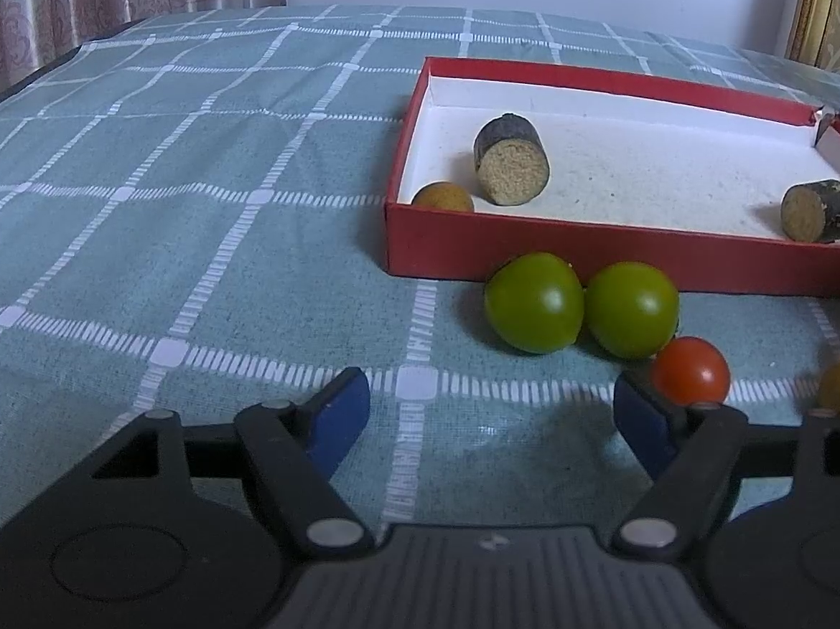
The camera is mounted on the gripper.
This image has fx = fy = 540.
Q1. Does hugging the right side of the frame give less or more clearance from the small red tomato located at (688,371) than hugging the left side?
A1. Less.

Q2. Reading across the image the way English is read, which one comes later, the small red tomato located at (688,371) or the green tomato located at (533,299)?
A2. The small red tomato.

